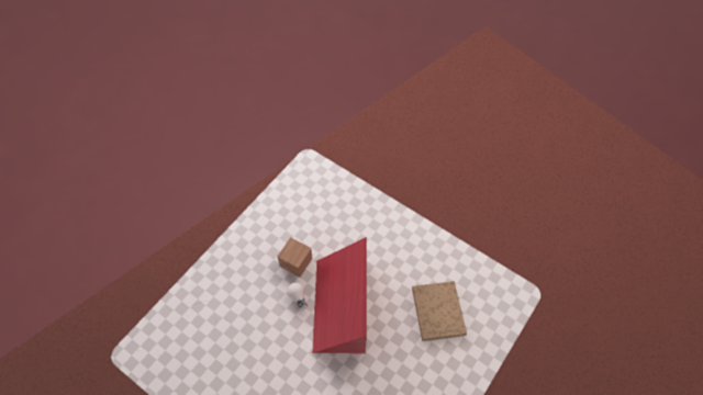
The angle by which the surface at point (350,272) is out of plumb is 42 deg.
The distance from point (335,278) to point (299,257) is 6 centimeters.
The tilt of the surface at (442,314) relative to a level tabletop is 0 deg.
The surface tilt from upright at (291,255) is 89 deg.
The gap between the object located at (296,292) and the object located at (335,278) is 1 centimeter.
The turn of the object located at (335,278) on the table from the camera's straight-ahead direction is 1 deg.
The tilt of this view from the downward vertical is 31 deg.
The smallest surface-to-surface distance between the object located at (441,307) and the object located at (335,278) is 6 centimeters.
